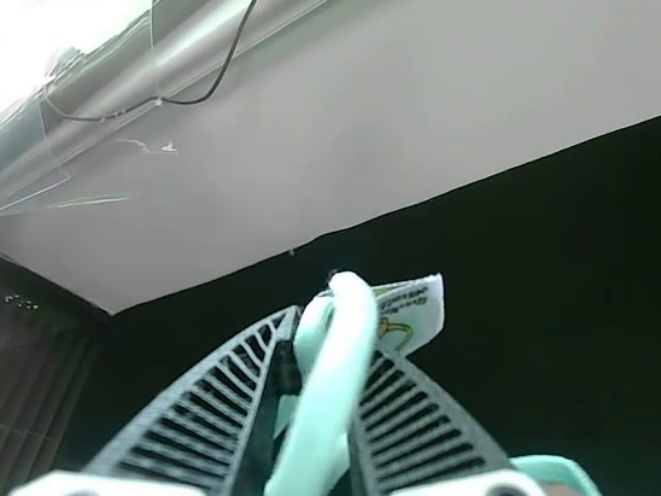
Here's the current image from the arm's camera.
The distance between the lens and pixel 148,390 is 67.6 cm.
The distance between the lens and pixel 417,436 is 9.6 cm.
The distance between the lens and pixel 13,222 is 63.8 cm.
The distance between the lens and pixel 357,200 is 56.5 cm.
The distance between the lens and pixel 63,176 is 46.4 cm.
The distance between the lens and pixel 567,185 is 47.2 cm.
